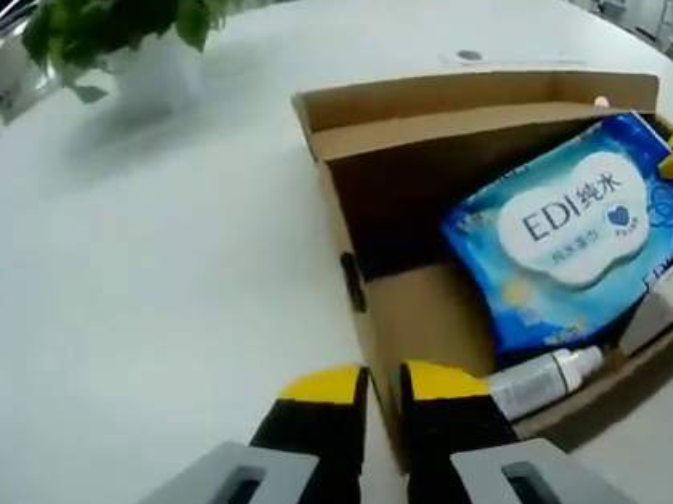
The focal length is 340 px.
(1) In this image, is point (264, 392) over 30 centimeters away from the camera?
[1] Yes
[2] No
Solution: [2]
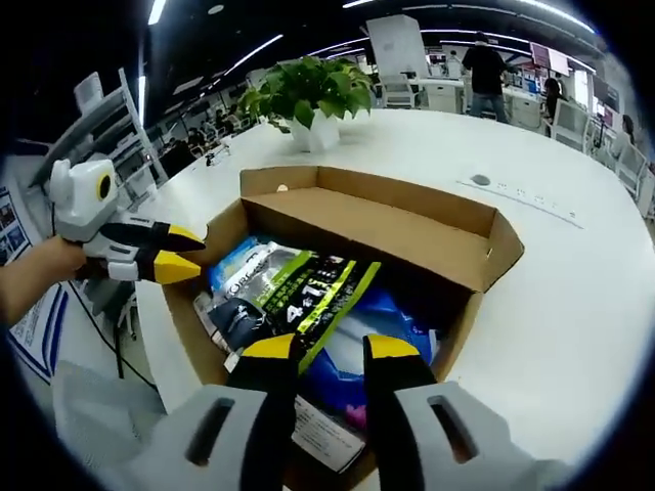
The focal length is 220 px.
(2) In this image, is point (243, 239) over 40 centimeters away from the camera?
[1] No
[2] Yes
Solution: [1]
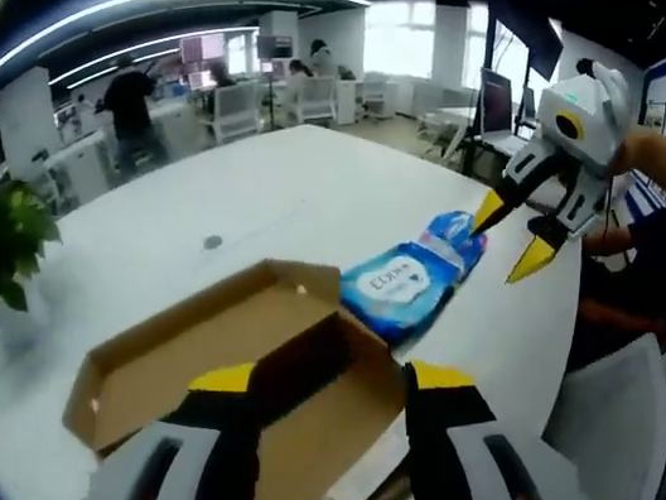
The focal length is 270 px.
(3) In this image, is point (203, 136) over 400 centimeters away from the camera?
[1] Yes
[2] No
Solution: [2]
